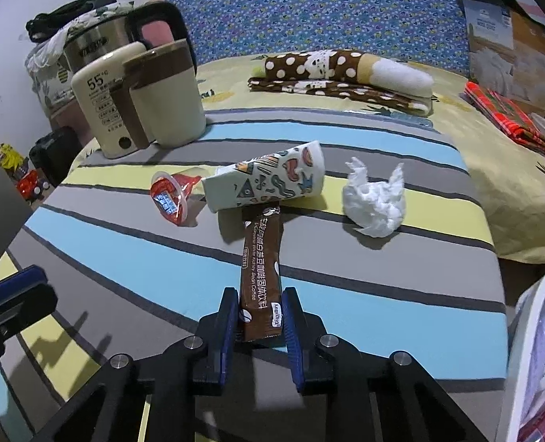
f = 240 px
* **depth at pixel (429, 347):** 10.0cm
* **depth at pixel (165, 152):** 28.9cm
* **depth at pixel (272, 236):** 15.1cm
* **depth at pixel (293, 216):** 17.9cm
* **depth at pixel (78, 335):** 12.2cm
